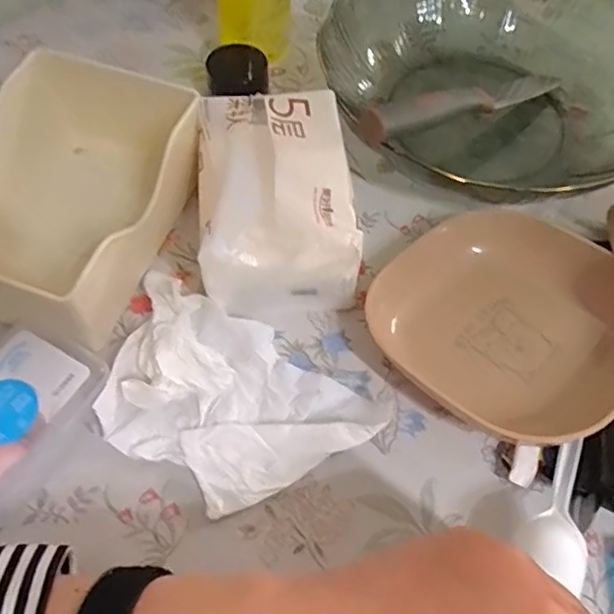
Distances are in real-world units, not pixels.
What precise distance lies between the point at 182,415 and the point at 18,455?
0.268 ft

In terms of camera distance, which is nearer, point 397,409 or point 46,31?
point 397,409

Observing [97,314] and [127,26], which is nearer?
[97,314]

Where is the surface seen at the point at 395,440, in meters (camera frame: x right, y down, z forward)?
(0.048, 0.072, 0.320)

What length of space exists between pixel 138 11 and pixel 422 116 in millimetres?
284

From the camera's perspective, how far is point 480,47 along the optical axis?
0.50 m

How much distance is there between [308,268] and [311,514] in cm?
12.7

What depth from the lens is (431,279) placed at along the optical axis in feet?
1.18

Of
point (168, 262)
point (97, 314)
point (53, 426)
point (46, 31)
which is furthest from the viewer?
point (46, 31)

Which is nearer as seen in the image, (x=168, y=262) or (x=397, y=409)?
(x=397, y=409)

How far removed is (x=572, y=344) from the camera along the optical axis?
0.34 meters

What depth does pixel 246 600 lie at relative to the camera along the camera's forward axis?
0.668ft

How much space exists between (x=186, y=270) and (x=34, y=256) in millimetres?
110

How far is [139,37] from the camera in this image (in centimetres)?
48.3

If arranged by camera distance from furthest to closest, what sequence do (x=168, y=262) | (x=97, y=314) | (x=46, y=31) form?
(x=46, y=31) > (x=168, y=262) > (x=97, y=314)

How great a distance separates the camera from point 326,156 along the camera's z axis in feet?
1.09

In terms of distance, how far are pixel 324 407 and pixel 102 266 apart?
0.14 metres

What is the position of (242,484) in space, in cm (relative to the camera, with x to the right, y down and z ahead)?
(-3.3, 8.9, 29.9)

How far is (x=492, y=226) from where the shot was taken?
1.232 feet

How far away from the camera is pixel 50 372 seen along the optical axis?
0.30 meters

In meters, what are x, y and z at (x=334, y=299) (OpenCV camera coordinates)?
(0.016, -0.005, 0.350)

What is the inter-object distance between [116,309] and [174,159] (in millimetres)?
95

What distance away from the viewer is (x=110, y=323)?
0.34 meters
